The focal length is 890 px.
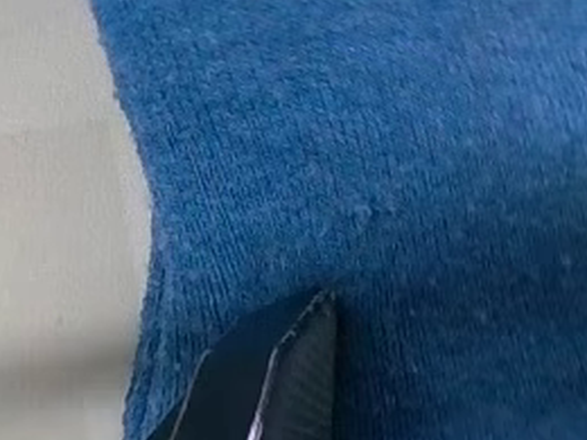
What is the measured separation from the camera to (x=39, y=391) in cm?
10.2

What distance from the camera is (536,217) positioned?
0.10 m

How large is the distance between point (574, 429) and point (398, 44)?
1.95 inches

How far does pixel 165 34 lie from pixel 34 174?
0.02 meters

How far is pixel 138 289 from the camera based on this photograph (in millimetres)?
105

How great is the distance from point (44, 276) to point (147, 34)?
0.03 meters

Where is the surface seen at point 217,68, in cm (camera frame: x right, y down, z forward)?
(-0.9, -1.8, 10.9)

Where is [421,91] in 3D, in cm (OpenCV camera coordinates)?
(1.5, -1.5, 10.5)

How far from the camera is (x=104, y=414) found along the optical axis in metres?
0.10

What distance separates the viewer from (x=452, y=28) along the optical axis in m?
0.11

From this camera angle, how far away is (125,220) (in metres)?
0.11

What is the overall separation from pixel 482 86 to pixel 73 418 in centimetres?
5.9

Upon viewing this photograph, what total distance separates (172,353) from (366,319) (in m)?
0.02

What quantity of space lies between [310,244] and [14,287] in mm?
34

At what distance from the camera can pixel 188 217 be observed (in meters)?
0.10

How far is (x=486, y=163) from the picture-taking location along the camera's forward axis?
0.329 ft

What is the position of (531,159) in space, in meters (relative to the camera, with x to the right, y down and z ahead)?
(0.027, -0.007, 0.100)

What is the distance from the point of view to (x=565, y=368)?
0.09 metres
